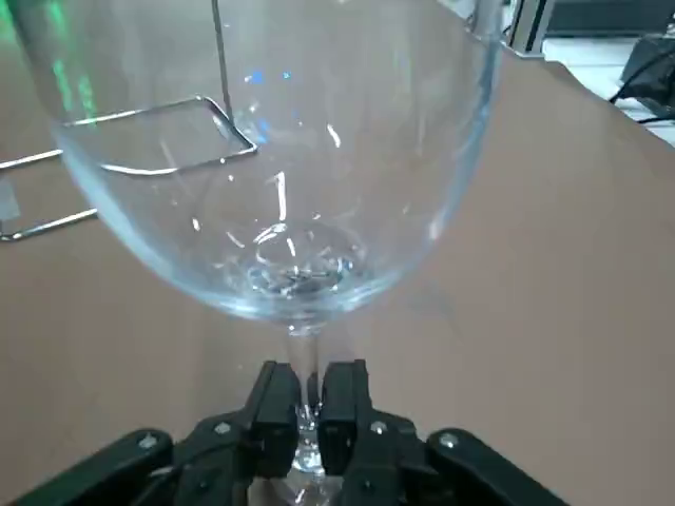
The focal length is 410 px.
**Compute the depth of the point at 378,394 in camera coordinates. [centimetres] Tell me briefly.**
From the lens, the point at 378,394 is about 19.9cm away.

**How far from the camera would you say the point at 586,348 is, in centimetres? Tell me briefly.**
Seen from the camera, the point at 586,348 lies at a depth of 22.2cm.

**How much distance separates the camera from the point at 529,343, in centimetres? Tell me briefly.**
The point at 529,343 lies at roughly 22.4cm from the camera.

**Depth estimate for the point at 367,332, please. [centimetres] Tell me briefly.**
The point at 367,332 appears at a camera distance of 22.8cm.

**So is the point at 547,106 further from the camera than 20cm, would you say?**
yes

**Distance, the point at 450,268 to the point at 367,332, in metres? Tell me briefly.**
The point at 450,268 and the point at 367,332 sit about 0.079m from each other.

